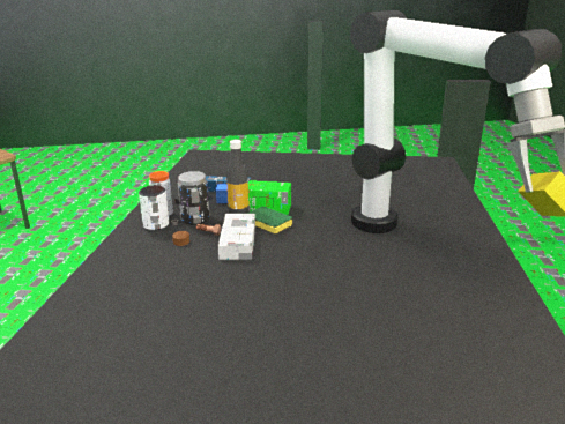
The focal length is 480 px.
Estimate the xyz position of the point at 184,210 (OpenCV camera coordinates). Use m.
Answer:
(-0.278, -0.004, 1.328)

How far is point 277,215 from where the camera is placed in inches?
52.89

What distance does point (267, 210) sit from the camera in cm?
137.0

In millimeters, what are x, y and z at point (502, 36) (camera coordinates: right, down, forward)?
(413, -333, 910)

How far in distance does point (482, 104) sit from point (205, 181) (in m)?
1.566

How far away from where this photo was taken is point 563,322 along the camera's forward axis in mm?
2053

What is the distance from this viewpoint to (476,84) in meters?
2.250

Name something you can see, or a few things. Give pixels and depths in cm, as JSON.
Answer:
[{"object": "box", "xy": [237, 237], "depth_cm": 120.0}, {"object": "jar", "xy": [193, 198], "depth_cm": 130.4}, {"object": "sponge", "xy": [272, 220], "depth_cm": 131.8}, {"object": "can", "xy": [154, 207], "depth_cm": 128.1}]

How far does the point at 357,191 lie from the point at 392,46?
0.551m

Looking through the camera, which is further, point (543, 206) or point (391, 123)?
point (391, 123)

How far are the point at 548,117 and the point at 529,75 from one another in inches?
3.41

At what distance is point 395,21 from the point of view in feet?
3.572

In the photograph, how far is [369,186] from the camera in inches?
50.23

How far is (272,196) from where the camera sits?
54.44 inches

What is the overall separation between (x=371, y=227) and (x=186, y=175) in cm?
52.8

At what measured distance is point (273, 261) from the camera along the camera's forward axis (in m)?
1.171
